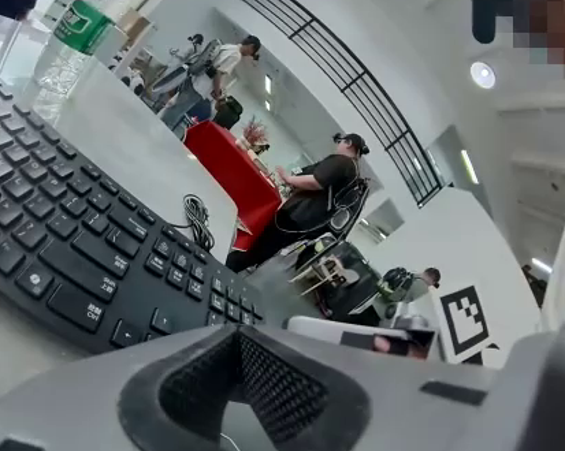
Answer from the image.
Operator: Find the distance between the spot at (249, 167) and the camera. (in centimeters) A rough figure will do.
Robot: 120 centimeters
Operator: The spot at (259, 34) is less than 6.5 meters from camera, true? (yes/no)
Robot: yes
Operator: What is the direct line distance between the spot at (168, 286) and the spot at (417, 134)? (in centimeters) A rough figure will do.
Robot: 497 centimeters
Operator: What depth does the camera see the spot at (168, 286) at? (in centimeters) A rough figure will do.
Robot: 13 centimeters
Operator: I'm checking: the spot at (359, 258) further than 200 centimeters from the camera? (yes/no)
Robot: yes
